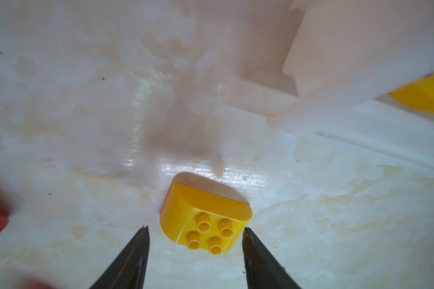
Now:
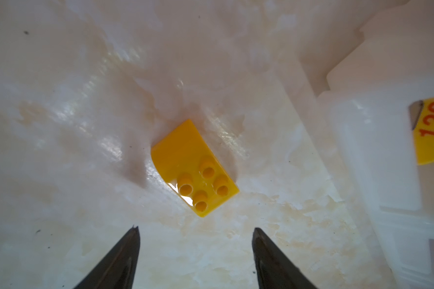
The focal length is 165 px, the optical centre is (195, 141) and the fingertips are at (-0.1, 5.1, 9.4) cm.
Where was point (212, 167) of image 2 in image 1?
[204, 221]
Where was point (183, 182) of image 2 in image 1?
[189, 240]
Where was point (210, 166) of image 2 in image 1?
[202, 222]
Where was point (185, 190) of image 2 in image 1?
[193, 246]
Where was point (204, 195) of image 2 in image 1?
[216, 239]
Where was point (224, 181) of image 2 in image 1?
[225, 224]
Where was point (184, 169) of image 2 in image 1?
[185, 229]
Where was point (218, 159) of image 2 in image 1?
[220, 195]
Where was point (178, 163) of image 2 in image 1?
[179, 226]
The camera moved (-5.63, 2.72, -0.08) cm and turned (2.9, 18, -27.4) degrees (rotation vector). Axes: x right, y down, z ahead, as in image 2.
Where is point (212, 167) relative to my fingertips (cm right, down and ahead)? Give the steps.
Match in image 1: (204, 221)
Lens distortion: small
With the camera's turn undone = (204, 221) rotated by (-2.9, -18, 27.4) degrees = (108, 219)
Disparity in x = 108 - 212 = -104 px
Pixels from centre = 108 - 195 = -87 px
Depth = (focal length * move right - pixels from centre * move ahead) / disparity = (165 * (-5.63) - (-87) * (-0.08)) / (-104) = (-928.95 - 6.96) / (-104) = -935.91 / (-104) = 9.0 cm
Right of the camera = (x - centre x) * depth / focal length = (212 - 195) * 9.0 / 165 = 0.9 cm
Down from the camera = (y - centre y) * depth / focal length = (167 - 141) * 9.0 / 165 = 1.4 cm
Offset = (right, down, depth) - fingertips = (0.9, 1.4, 9.0) - (-0.1, 5.1, 9.4) = (1.0, -3.7, -0.4) cm
Between the fingers? no
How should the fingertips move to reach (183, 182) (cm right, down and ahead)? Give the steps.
Match in image 1: (189, 240)
Lens distortion: small
With the camera's turn undone = (189, 240) rotated by (-2.9, -18, 27.4) degrees = (80, 234)
Disparity in x = 80 - 183 = -103 px
Pixels from centre = 80 - 195 = -115 px
Depth = (focal length * move right - pixels from centre * move ahead) / disparity = (165 * (-5.63) - (-115) * (-0.08)) / (-103) = (-928.95 - 9.2) / (-103) = -938.15 / (-103) = 9.1 cm
Right of the camera ~ -0.7 cm
Down from the camera ~ 2.1 cm
Offset = (right, down, depth) - fingertips = (-0.7, 2.1, 9.1) - (-0.1, 5.1, 9.4) = (-0.6, -3.0, -0.3) cm
Between the fingers? no
